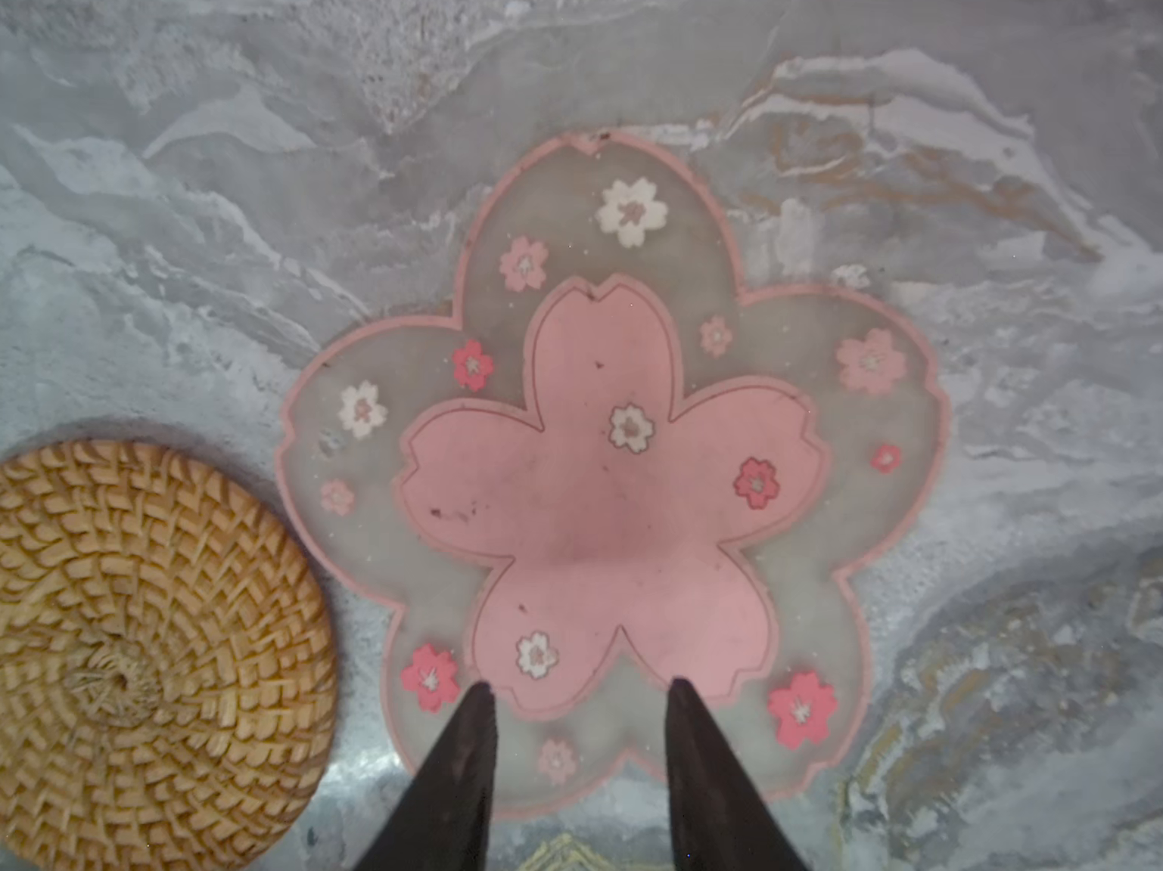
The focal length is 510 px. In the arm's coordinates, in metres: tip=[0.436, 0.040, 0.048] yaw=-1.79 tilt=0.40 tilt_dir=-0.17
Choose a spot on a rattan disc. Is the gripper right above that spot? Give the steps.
Rattan disc: pixel (114, 652)
Where the gripper would land: (574, 632)
Offset right in the image ≈ -0.113 m
Offset up in the image ≈ -0.005 m
Image right, in the arm's axes = (cos(yaw), sin(yaw)) = (cos(-1.79), sin(-1.79)) = (-0.217, -0.976)
Image up, in the arm's axes = (-sin(yaw), cos(yaw)) = (0.976, -0.217)
Move = offset right · image right + offset up · image up = -0.113 · (-0.217, -0.976) + (-0.005) · (0.976, -0.217) = (0.020, 0.111) m
Goal = tip + move = (0.436, 0.040) + (0.020, 0.111) = (0.456, 0.151) m
Length of the move = √(0.020² + 0.111²) = 0.113 m
Lined up (within 0.02 m)? 0.113 ≥ 0.02, so no
